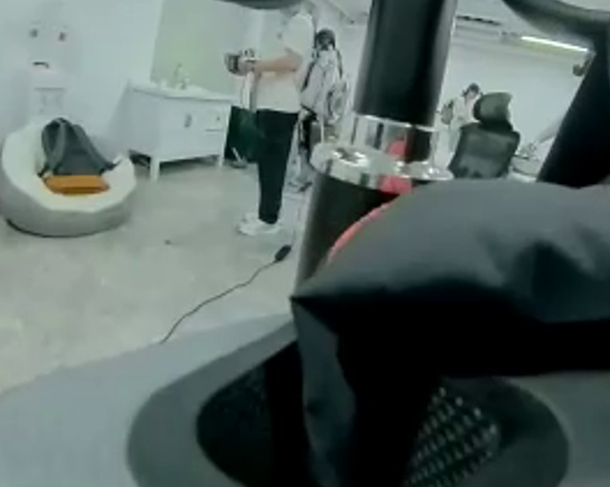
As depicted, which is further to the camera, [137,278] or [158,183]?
[158,183]

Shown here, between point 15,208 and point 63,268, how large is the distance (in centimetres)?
51.1

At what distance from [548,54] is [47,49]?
5164 millimetres

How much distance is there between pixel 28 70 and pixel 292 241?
2156 mm

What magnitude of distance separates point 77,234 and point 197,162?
2005mm

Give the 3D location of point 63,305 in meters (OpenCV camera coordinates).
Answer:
(-0.994, 0.305, 1.359)

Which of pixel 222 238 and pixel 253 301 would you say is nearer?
pixel 253 301

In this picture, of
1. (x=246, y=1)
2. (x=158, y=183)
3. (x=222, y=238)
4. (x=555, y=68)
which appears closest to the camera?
(x=246, y=1)

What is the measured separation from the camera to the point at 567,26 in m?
0.069

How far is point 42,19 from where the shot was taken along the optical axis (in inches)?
68.39

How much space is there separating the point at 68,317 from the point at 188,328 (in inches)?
19.10

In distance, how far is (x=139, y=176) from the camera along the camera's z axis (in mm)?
2909

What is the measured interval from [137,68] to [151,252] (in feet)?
5.765

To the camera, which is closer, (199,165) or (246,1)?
(246,1)

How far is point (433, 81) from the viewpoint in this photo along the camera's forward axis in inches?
4.21

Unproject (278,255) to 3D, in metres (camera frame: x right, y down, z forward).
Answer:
(-0.161, 0.072, 2.165)

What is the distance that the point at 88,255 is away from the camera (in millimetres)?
1735

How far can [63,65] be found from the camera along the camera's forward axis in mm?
2013

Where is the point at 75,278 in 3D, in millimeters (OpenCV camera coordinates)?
(-1067, 209, 1540)

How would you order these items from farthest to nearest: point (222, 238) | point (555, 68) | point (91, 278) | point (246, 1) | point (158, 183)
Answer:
point (555, 68)
point (158, 183)
point (222, 238)
point (91, 278)
point (246, 1)

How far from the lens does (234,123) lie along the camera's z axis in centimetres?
348.3

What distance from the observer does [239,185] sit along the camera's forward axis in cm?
328.7

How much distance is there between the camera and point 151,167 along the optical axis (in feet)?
9.314
